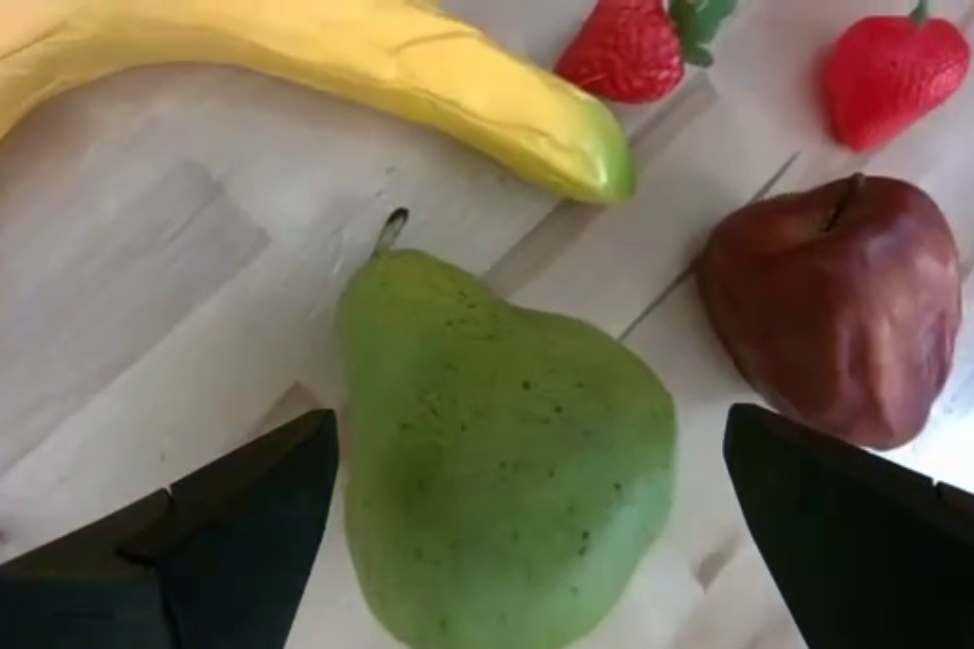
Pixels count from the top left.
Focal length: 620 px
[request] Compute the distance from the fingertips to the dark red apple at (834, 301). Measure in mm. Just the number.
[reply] 87
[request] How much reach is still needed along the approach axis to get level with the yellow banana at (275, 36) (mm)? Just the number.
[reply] 45
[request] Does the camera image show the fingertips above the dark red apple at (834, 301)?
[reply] no
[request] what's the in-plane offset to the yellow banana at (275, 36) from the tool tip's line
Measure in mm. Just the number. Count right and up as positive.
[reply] [-55, 69]
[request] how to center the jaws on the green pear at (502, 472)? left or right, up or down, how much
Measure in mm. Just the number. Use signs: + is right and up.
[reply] [-8, -2]
